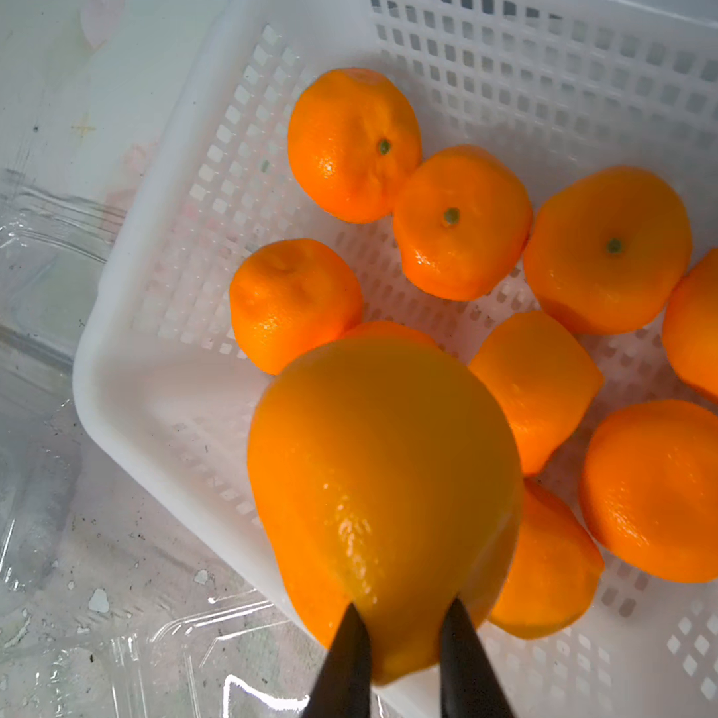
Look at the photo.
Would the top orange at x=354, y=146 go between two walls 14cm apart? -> Yes.
